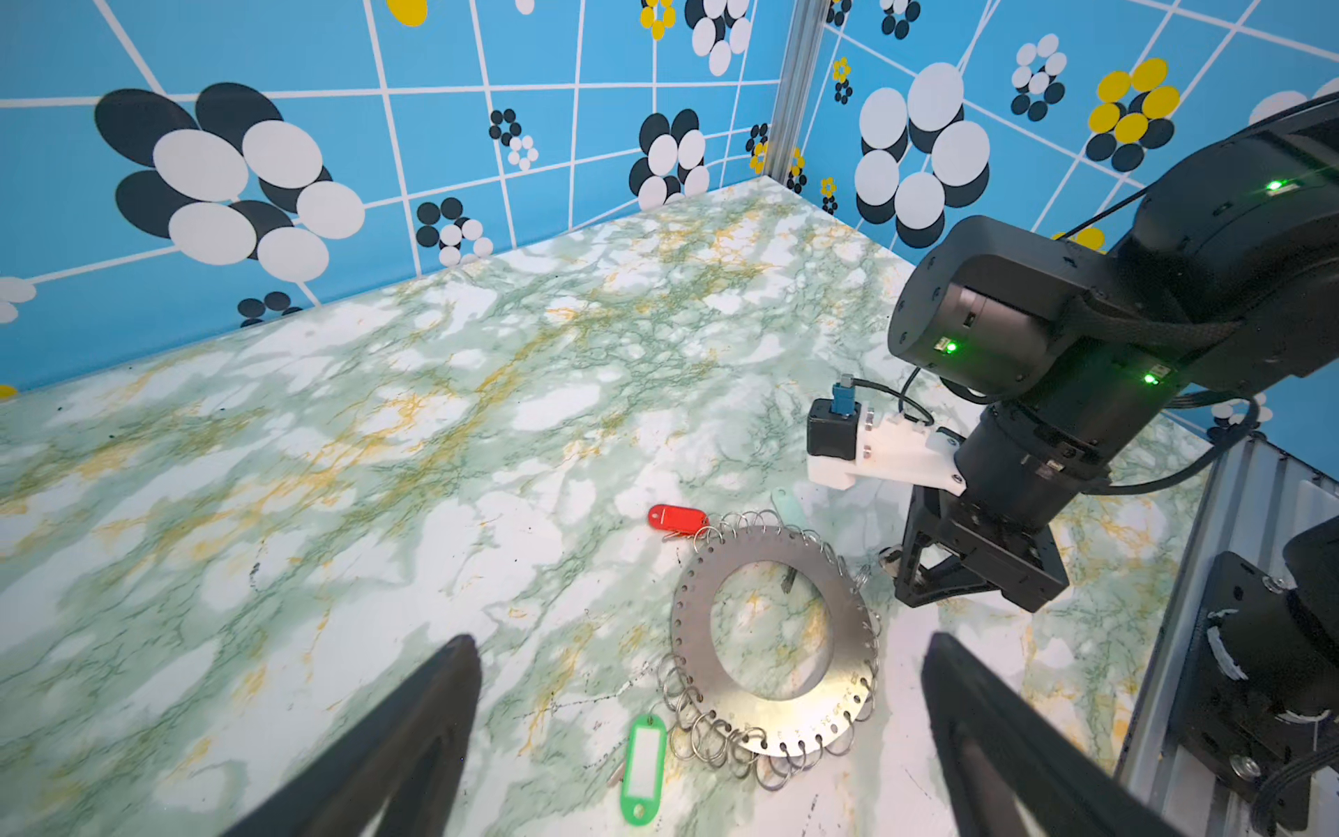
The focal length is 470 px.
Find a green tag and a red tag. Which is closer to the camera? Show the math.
Green tag: at (644, 774), depth: about 26.8 cm
Red tag: at (671, 518), depth: about 37.0 cm
Depths: 26.8 < 37.0
Closer: green tag
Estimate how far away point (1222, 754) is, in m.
0.309
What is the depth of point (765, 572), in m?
0.359
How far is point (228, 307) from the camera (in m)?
0.460
